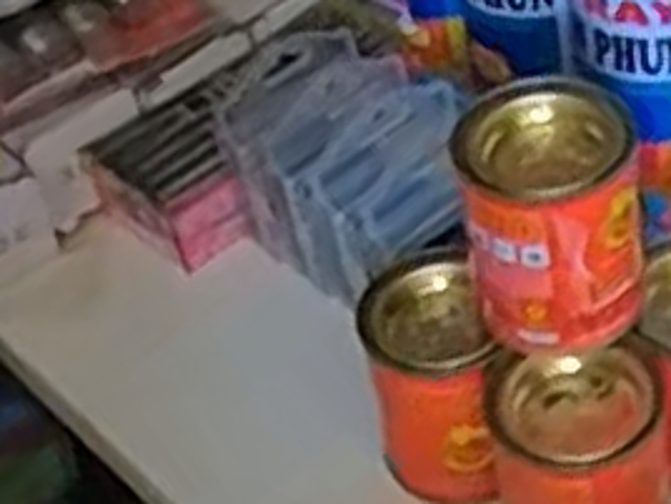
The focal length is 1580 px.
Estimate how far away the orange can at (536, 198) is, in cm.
50.0
